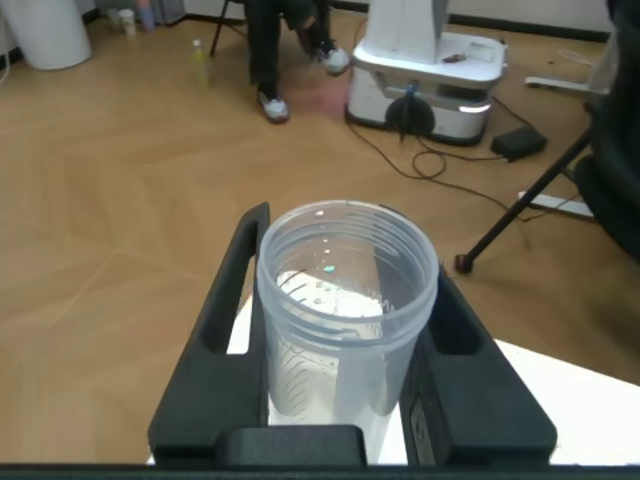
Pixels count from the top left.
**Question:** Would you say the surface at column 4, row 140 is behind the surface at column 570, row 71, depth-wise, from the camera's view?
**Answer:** no

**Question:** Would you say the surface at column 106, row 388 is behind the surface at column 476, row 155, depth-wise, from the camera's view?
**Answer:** no

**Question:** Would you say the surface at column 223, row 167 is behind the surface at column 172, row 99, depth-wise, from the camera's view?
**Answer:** no

